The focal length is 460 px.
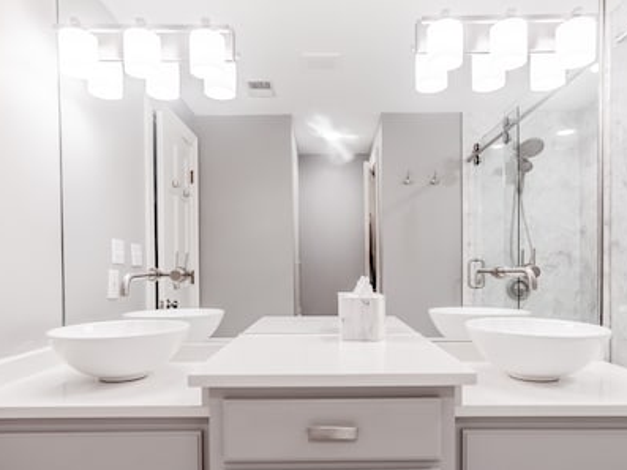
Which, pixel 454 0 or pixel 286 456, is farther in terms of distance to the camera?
pixel 454 0

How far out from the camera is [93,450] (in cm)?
106

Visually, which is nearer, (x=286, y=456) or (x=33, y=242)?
(x=286, y=456)

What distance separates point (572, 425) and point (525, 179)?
3.01ft

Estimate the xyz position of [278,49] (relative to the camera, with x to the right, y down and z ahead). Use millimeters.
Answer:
(-124, -666, 1722)

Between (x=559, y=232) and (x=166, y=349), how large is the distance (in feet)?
4.64

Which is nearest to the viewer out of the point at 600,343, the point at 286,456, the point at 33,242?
the point at 286,456

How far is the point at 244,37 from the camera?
1729 millimetres

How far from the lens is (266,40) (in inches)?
67.9

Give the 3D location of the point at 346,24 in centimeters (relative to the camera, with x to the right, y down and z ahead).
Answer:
(12, -75, 171)

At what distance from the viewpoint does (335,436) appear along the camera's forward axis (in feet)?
3.17

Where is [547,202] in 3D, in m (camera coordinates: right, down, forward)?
(0.86, -0.11, 1.67)

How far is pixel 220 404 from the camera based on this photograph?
39.0 inches

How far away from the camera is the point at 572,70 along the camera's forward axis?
1.69 meters

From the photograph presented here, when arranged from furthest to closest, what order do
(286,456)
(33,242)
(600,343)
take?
1. (33,242)
2. (600,343)
3. (286,456)

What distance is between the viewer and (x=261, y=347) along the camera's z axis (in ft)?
4.20

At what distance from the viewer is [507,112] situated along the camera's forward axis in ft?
5.52

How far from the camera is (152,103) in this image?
5.71 feet

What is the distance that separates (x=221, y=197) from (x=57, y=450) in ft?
3.16

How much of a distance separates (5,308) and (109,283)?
38 cm

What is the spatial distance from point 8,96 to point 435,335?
157 centimetres

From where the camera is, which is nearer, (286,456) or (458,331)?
(286,456)

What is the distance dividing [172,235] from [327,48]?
0.89m
